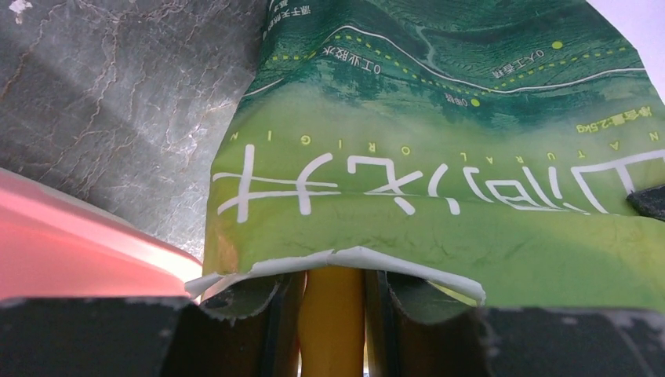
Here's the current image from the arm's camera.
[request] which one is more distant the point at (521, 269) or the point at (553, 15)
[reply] The point at (553, 15)
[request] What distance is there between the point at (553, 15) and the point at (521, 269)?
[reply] 0.149 meters
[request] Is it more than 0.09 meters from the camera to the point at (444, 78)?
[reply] Yes
